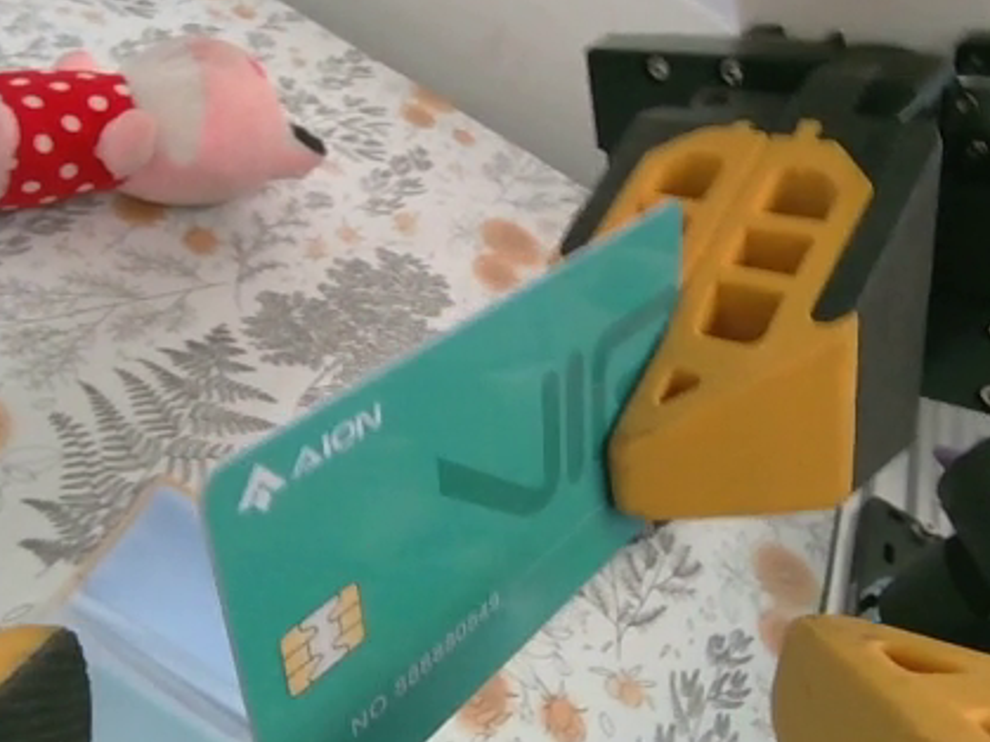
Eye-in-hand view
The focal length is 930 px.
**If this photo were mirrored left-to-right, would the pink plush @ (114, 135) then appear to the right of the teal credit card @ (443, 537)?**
yes

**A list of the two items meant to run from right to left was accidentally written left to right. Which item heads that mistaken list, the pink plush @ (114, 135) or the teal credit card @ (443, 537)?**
the pink plush

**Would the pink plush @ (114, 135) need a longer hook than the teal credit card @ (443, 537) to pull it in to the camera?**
yes

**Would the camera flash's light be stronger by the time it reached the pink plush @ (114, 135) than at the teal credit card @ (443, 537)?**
no

